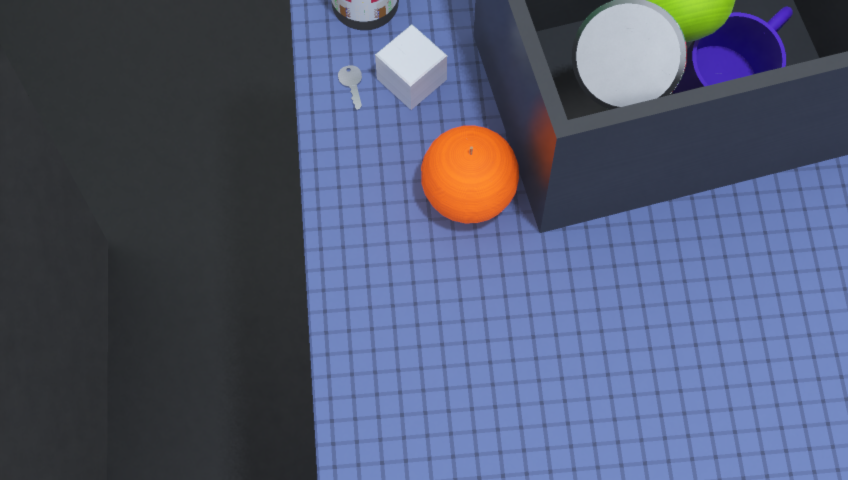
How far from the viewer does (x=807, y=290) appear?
3.688 feet

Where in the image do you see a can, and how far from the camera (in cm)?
(628, 53), 102.1 cm

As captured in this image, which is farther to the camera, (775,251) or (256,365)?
(256,365)

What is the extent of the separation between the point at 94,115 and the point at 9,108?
1.819 feet

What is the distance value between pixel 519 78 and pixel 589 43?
0.226 feet

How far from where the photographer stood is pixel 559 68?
1.206 meters

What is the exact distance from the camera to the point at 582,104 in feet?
3.909

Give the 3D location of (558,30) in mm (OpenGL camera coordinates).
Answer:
(120, 187, -1222)

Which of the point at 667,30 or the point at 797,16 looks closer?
the point at 667,30

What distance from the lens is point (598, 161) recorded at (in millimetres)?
1046

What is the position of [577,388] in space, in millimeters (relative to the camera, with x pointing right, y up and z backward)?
(123, -119, -1092)

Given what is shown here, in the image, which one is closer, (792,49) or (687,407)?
(687,407)

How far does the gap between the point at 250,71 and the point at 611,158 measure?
1.095 meters

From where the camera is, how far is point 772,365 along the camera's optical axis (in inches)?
43.25

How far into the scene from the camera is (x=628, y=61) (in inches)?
40.23

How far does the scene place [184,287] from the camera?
1.910m

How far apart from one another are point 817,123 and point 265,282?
990 mm

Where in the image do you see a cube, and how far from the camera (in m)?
[411, 66], 1.161 m

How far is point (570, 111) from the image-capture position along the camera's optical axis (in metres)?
1.189
